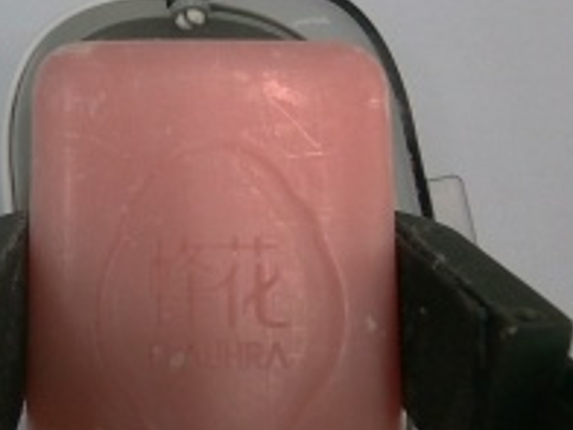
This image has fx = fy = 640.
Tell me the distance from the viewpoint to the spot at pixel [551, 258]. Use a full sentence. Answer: Seen from the camera, the spot at pixel [551, 258] lies at a depth of 20 centimetres.
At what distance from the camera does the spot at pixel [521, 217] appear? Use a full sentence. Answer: The distance between the lens and the spot at pixel [521, 217] is 21 centimetres.
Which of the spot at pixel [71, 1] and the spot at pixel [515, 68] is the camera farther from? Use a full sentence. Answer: Comparing the spot at pixel [515, 68] and the spot at pixel [71, 1], the more distant object is the spot at pixel [515, 68].
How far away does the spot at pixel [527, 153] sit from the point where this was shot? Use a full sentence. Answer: The camera is separated from the spot at pixel [527, 153] by 21 centimetres.
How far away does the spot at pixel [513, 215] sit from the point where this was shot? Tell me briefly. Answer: The spot at pixel [513, 215] sits 20 centimetres from the camera.
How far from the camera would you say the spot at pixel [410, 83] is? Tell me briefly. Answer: The depth of the spot at pixel [410, 83] is 21 centimetres.
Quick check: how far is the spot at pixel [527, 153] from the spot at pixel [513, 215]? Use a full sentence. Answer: distance from the spot at pixel [527, 153] to the spot at pixel [513, 215] is roughly 2 centimetres
